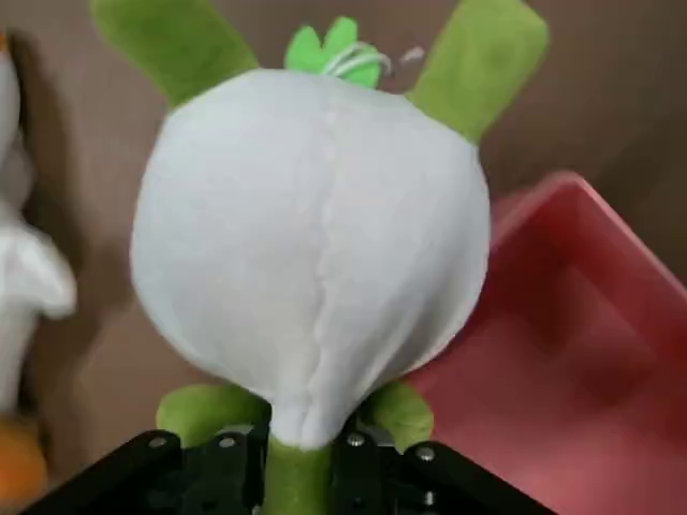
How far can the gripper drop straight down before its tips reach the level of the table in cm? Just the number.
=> 18.9
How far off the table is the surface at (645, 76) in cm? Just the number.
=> 0.0
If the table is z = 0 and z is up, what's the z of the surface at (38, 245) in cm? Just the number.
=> 4.5
